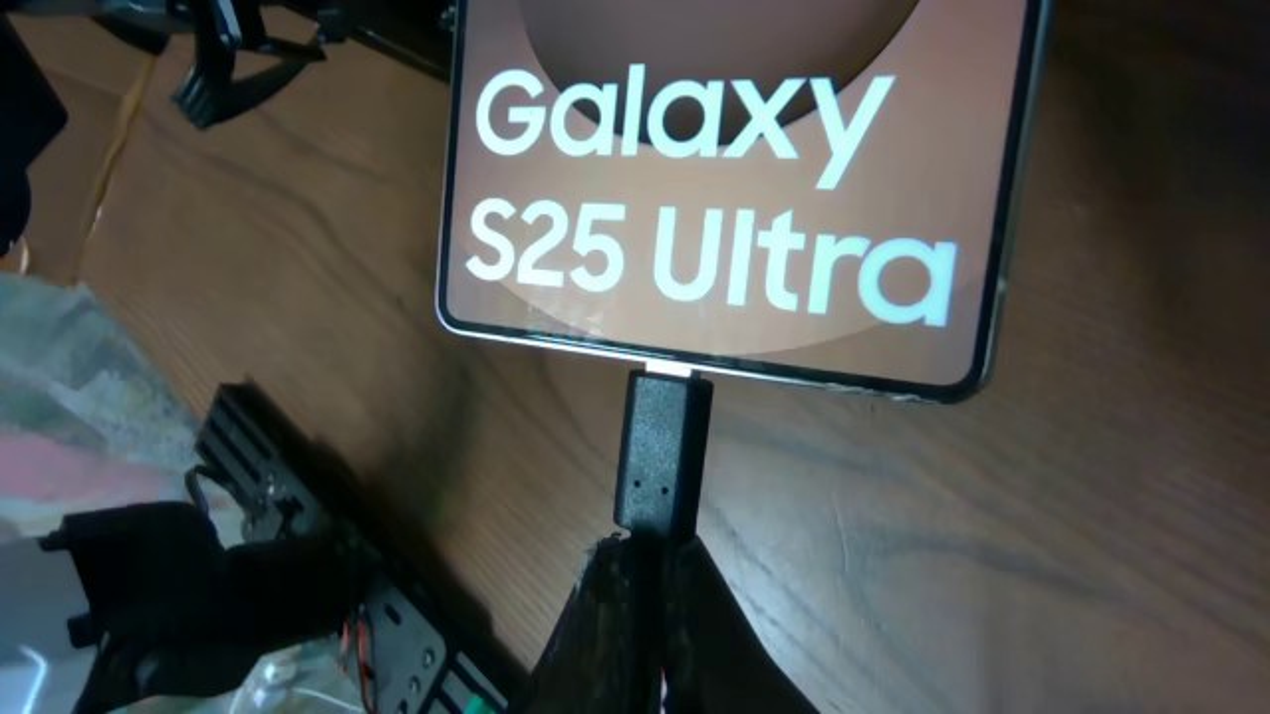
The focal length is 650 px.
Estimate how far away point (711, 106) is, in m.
0.078
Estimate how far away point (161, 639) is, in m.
0.285
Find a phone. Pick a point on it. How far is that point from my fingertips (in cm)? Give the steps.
Where the fingertips would meet: at (627, 590), depth ≈ 9.5 cm
Phone: at (725, 189), depth ≈ 7.8 cm
Forward = object depth - fingertip depth = 7.8 - 9.5 = -1.7 cm
Right of the fingertips ≈ 1.2 cm
Down from the fingertips ≈ -5.5 cm
Straight-line distance = √(forward² + right² + down²) = √((-1.7)² + 1.2² + (-5.5)²) = 5.9 cm
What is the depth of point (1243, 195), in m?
0.230
